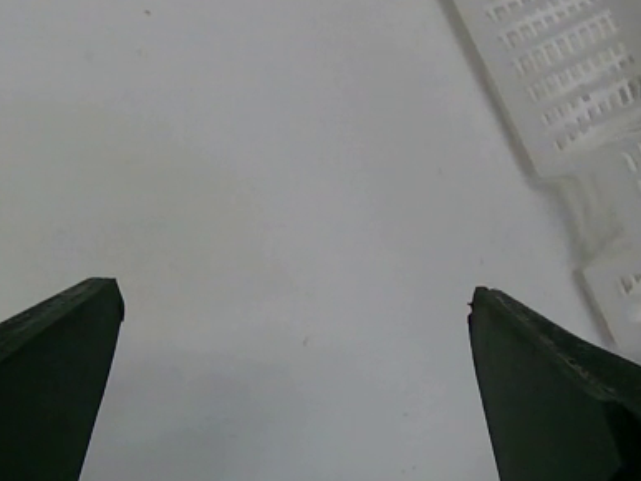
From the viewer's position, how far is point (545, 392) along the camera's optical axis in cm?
10.0

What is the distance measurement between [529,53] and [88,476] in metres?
0.355

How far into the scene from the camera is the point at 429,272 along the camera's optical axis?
384 mm

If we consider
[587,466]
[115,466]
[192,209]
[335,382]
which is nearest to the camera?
[587,466]

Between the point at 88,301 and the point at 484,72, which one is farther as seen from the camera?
the point at 484,72

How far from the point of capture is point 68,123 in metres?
0.278

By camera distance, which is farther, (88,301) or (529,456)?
(88,301)

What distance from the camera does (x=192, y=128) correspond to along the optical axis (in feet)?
1.027

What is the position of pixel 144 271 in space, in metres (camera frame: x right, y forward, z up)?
(-0.077, 0.284, -0.013)

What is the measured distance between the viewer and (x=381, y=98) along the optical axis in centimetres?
39.3

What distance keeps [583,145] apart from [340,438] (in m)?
0.237

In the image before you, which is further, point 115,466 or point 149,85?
point 149,85

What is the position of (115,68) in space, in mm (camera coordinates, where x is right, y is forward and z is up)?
(-94, 296, 79)

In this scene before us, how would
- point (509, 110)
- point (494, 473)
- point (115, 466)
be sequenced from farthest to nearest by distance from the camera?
point (509, 110), point (494, 473), point (115, 466)

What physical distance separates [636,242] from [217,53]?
0.905ft

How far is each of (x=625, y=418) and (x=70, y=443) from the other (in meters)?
0.098

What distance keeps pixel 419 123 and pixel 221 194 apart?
153 mm

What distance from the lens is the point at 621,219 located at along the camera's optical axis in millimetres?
397

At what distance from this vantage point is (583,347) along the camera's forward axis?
0.104 m

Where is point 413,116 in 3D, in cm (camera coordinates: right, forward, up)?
(5.8, 40.5, 7.7)

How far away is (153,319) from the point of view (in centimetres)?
28.1

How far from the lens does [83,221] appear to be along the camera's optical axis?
272mm

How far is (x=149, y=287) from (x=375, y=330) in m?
0.126
